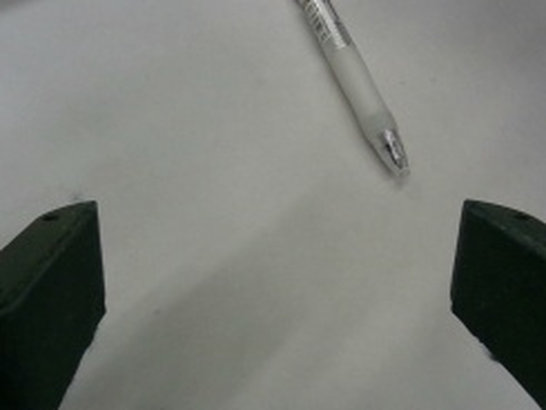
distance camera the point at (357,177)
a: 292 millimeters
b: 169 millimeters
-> b
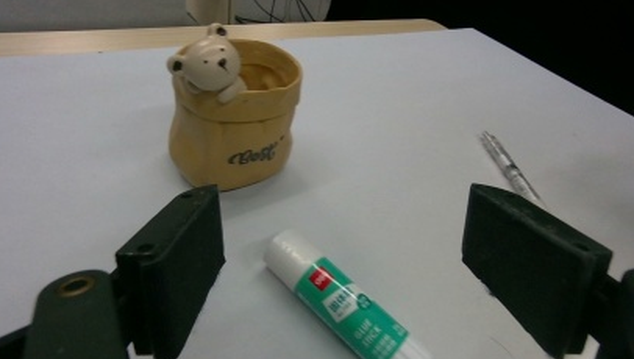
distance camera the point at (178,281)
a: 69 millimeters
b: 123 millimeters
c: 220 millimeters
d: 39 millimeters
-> a
